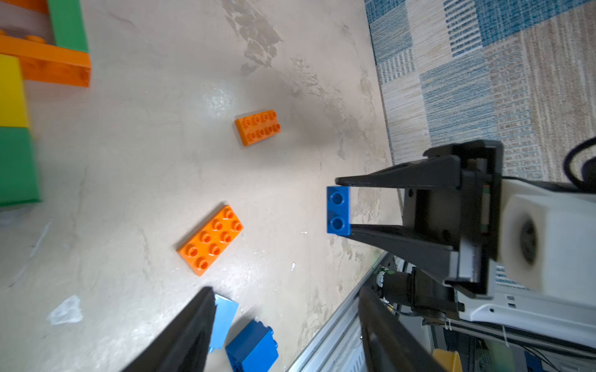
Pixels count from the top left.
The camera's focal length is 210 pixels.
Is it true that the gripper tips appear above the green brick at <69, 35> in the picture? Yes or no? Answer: no
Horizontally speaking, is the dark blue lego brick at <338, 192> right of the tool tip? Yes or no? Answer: yes
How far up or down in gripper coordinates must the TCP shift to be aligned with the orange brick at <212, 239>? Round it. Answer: 2 inches down
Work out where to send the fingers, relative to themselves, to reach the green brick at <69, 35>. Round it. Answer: 6 inches to the left, 4 inches up, 4 inches forward
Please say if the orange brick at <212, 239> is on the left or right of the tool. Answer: left
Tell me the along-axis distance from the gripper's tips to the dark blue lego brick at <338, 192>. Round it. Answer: 3 inches
